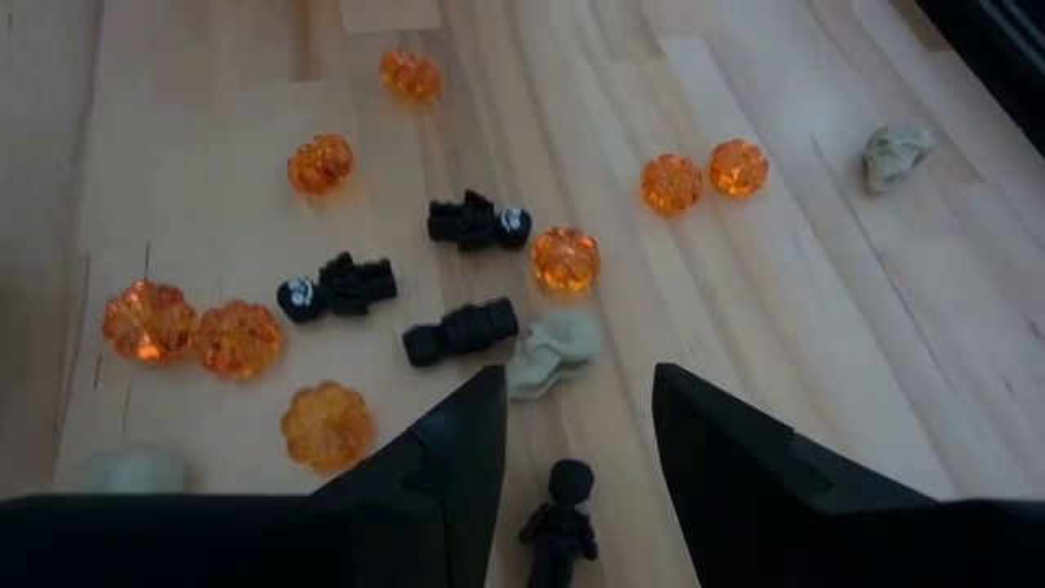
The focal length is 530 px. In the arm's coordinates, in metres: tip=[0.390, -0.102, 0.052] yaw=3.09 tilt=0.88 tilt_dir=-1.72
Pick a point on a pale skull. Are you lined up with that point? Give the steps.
Pale skull: pixel (552, 353)
Where the gripper would land if lowered straight down: (542, 451)
Gap right in the image ≈ 0.001 m
Gap up in the image ≈ 0.024 m
Image right, in the arm's axes = (cos(yaw), sin(yaw)) = (cos(3.09), sin(3.09)) = (-0.999, 0.052)
Image up, in the arm's axes = (-sin(yaw), cos(yaw)) = (-0.052, -0.999)
Move = gap right * image right + gap up * image up = 0.001 * (-0.999, 0.052) + 0.024 * (-0.052, -0.999) = (-0.002, -0.024) m
Target = tip + move = (0.390, -0.102) + (-0.002, -0.024) = (0.388, -0.126) m
Distance to move = sqrt((-0.002)^2 + (-0.024)^2) = 0.024 m
Lined up (within 0.02 m)? 0.024 >= 0.02, so no
